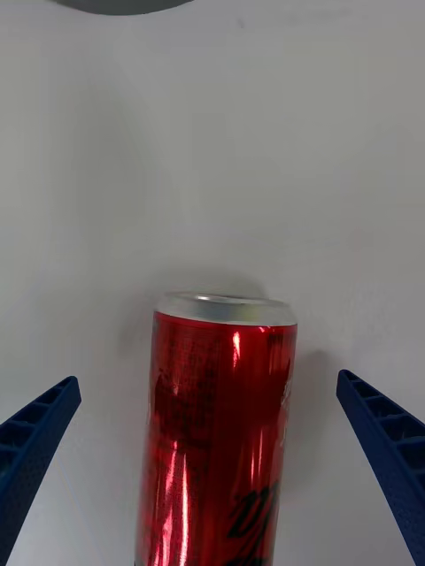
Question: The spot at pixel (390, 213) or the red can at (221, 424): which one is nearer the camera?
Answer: the red can at (221, 424)

